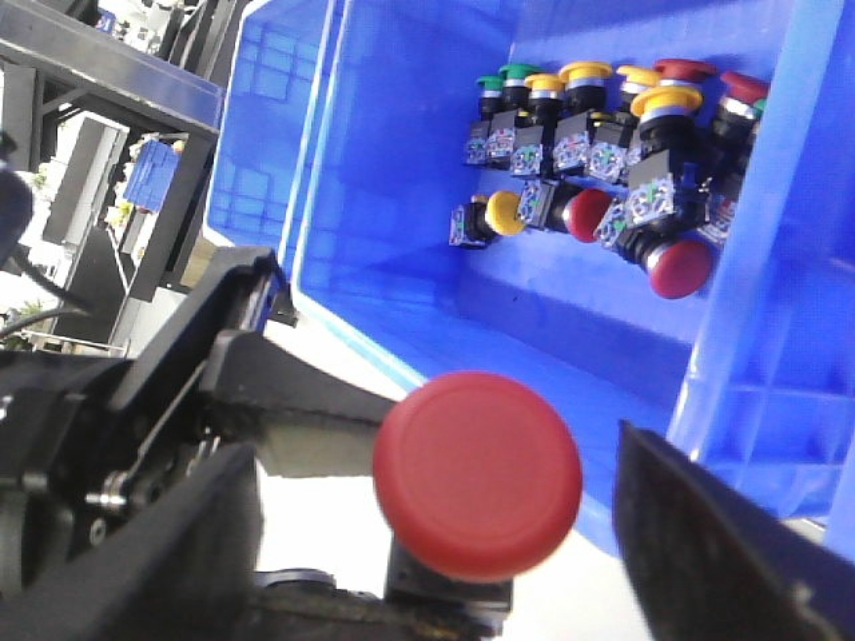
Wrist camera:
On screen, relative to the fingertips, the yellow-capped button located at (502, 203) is higher.
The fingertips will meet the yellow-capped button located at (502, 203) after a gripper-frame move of 6.3 cm to the right, 3.8 cm down and 43.0 cm forward.
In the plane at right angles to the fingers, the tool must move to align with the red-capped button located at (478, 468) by 0.6 cm to the right and 1.1 cm up.
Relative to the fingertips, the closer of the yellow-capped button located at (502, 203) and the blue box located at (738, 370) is the blue box.
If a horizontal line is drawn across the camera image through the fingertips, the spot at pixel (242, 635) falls below it.
